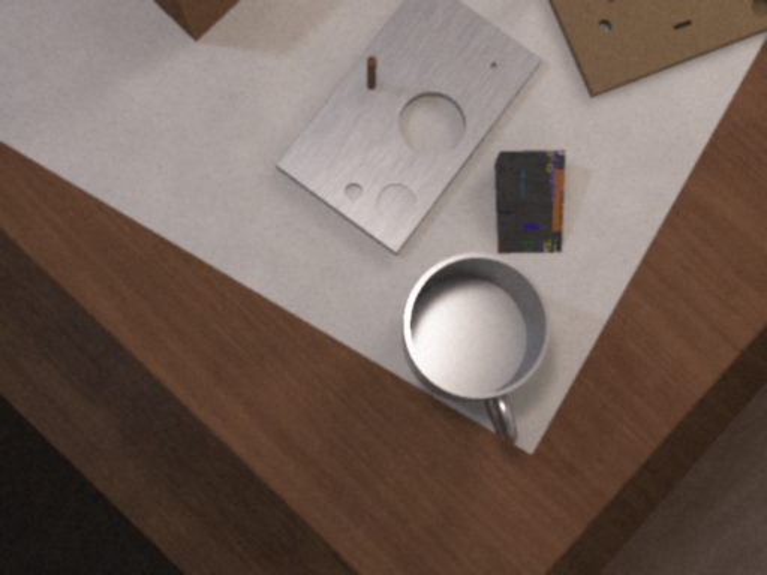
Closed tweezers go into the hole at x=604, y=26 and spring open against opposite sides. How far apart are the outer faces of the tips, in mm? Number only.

10

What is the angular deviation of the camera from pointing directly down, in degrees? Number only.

8

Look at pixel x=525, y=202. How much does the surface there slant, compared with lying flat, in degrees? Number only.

25

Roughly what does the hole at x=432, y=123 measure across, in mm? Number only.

50

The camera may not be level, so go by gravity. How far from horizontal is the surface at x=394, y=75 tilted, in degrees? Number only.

0

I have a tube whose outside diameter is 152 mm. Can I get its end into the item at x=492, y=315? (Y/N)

N

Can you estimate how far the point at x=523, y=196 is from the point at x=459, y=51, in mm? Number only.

122

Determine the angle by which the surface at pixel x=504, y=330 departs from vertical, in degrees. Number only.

90

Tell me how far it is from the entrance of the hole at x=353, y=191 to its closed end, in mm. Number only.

7

